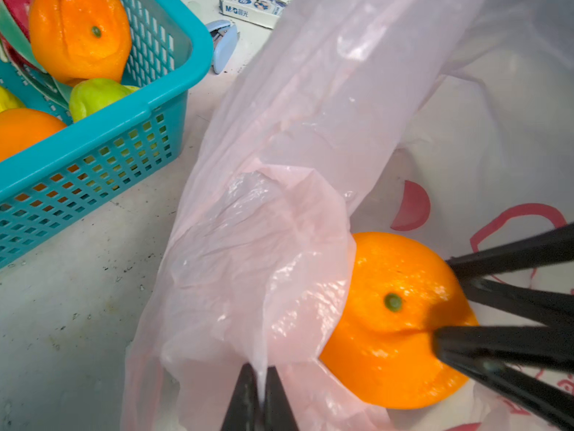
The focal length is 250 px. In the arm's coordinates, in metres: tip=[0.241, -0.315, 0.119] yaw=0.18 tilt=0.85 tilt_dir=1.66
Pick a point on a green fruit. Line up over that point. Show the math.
Green fruit: at (96, 93)
Going straight down, the gripper lands at: (239, 354)
Error right in the picture ≈ -0.111 m
Error up in the picture ≈ 0.167 m
Picture right, in the arm's axes = (cos(yaw), sin(yaw)) = (cos(0.18), sin(0.18)) = (0.984, 0.179)
Picture up, in the arm's axes = (-sin(yaw), cos(yaw)) = (-0.179, 0.984)
Move = error right * picture right + error up * picture up = -0.111 * (0.984, 0.179) + 0.167 * (-0.179, 0.984) = (-0.139, 0.144) m
New position = tip + move = (0.241, -0.315) + (-0.139, 0.144) = (0.102, -0.171) m
Length of the move = sqrt((-0.139)^2 + 0.144^2) = 0.200 m
Lined up to begin with (within 0.02 m)? 0.200 >= 0.02, so no
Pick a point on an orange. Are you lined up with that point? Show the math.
Orange: at (405, 294)
Going straight down, the gripper lands at: (239, 354)
Error right in the picture ≈ 0.073 m
Error up in the picture ≈ 0.029 m
Picture right, in the arm's axes = (cos(yaw), sin(yaw)) = (cos(0.18), sin(0.18)) = (0.984, 0.179)
Picture up, in the arm's axes = (-sin(yaw), cos(yaw)) = (-0.179, 0.984)
Move = error right * picture right + error up * picture up = 0.073 * (0.984, 0.179) + 0.029 * (-0.179, 0.984) = (0.067, 0.042) m
New position = tip + move = (0.241, -0.315) + (0.067, 0.042) = (0.308, -0.273) m
Length of the move = sqrt(0.067^2 + 0.042^2) = 0.079 m
Lined up (within 0.02 m)? 0.079 >= 0.02, so no
